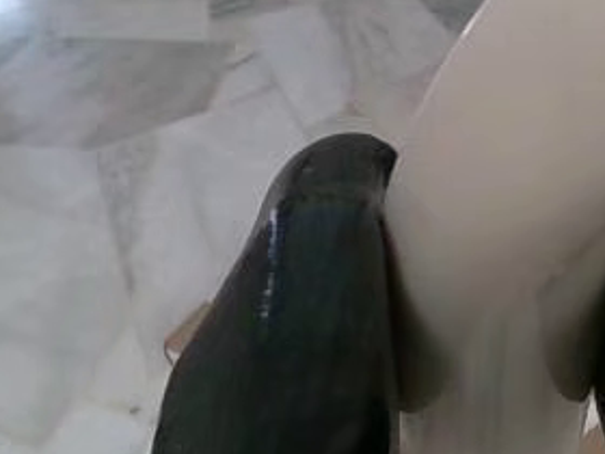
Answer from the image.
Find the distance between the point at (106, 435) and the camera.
~97.7 cm.
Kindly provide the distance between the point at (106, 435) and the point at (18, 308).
~24.9 cm.
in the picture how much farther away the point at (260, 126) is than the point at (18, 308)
~19.4 cm.
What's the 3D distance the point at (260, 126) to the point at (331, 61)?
~19.4 cm.
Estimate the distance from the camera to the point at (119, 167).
~131.1 cm.
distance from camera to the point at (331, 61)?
~143.2 cm.
